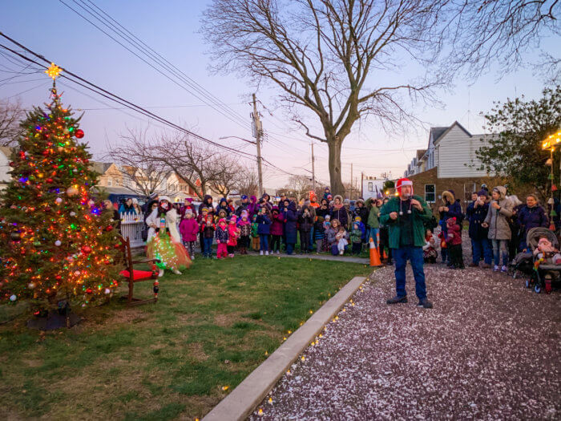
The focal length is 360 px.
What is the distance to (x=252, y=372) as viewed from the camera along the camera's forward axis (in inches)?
135

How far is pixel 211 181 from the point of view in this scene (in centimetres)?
3017

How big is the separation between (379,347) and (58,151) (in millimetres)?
4747

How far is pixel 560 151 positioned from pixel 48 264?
14.0m

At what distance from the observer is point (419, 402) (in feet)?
9.81

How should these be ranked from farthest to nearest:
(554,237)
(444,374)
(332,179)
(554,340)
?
(332,179) > (554,237) > (554,340) > (444,374)

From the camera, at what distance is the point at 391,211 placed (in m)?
6.15

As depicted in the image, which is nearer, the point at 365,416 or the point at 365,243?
the point at 365,416

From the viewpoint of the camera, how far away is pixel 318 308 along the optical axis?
18.9ft

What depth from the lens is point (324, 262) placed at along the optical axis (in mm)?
10695

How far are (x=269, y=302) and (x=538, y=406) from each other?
399cm

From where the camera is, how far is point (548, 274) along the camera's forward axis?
258 inches

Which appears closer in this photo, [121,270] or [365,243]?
[121,270]

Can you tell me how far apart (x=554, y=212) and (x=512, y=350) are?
21.1 ft

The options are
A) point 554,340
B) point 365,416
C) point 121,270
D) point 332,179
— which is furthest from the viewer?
point 332,179

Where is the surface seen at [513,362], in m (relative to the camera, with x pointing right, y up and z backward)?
(2.37, -1.55, -3.68)

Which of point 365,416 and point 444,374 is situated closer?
point 365,416

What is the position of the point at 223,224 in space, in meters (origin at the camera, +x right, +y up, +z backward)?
(-1.85, -0.46, -11.64)

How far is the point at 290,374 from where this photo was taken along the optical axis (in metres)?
3.50

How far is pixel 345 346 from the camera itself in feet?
13.9

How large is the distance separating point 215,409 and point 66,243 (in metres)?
3.19

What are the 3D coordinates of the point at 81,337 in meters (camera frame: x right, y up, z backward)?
(-2.52, -1.60, -4.57)

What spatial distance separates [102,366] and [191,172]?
2251cm
